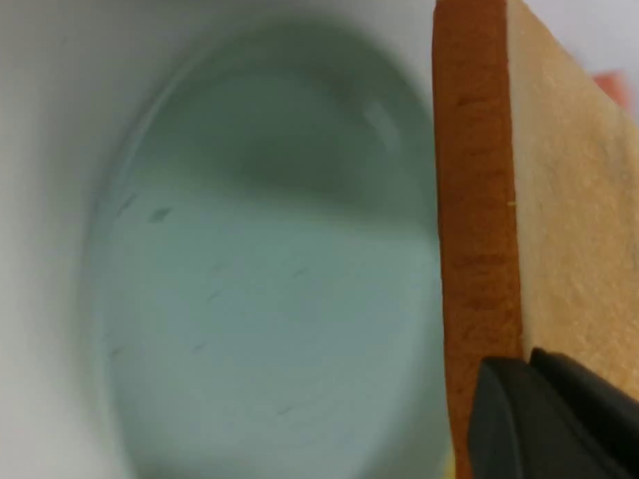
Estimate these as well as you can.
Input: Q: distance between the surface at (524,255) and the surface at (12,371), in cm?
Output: 10.8
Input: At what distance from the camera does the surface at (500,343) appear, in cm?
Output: 11.0
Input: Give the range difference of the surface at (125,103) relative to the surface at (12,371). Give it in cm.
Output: 2.7
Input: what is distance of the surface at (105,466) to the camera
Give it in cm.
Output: 15.0
